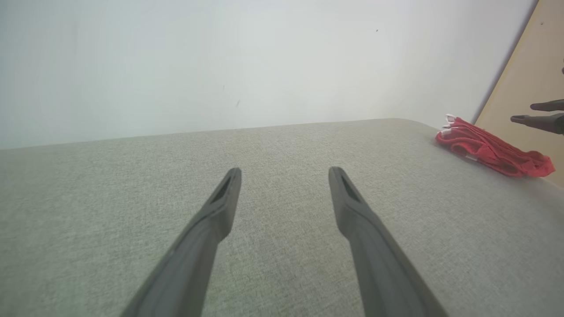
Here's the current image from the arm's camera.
Work out how far the point at (249,64) is from the camera's viewpoint.
48.4 centimetres.
Work out how far the point at (75,56) is from the camera's viewpoint.
34.2 centimetres.
Work out how far the point at (171,206) is from the camera's viewpoint.
17.9 centimetres.
Work out how far the point at (519,170) is from the camera's viewpoint.
31.3 centimetres.
Work out how far the point at (231,242) is from the camera's viewpoint.
15.8 centimetres.
Work out how far the point at (133,71) is from the camera's viewpoint.
39.4 centimetres.
depth from camera for the point at (146,27)
37.0 centimetres.
